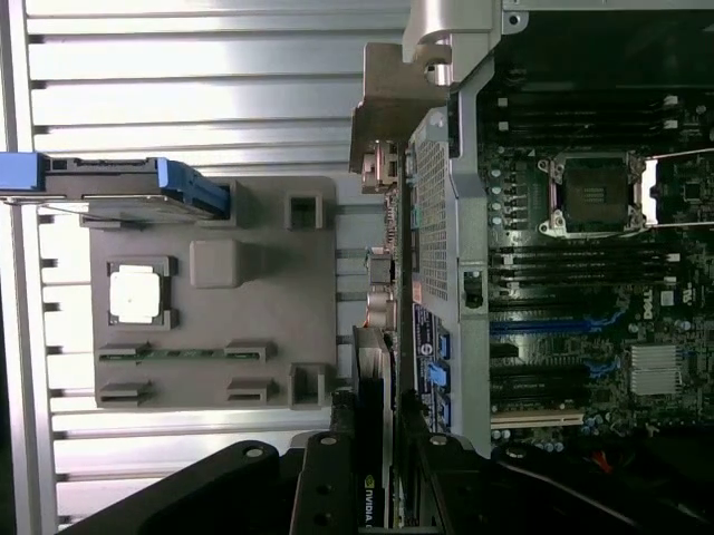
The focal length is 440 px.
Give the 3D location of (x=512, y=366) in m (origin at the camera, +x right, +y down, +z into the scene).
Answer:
(0.141, 0.084, 0.393)

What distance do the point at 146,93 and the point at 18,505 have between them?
400 millimetres

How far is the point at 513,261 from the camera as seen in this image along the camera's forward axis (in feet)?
1.266

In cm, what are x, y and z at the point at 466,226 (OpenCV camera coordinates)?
(6.0, -2.5, 23.6)

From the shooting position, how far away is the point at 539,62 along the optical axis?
321 mm

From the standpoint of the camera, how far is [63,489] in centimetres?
40.6

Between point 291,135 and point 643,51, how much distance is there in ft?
0.913

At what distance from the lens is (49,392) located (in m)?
0.404

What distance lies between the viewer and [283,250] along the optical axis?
15.64 inches

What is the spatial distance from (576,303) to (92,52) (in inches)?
19.32

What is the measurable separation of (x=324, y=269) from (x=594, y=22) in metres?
0.265

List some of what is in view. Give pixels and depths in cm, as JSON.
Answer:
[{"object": "card", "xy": [373, 379], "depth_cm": 14.1}]

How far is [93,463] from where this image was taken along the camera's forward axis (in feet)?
1.332

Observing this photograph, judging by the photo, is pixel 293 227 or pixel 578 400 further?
pixel 578 400

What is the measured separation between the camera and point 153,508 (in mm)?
78

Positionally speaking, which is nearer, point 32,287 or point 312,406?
point 312,406

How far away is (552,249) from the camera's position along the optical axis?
1.274 ft

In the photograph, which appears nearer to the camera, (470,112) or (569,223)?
(470,112)
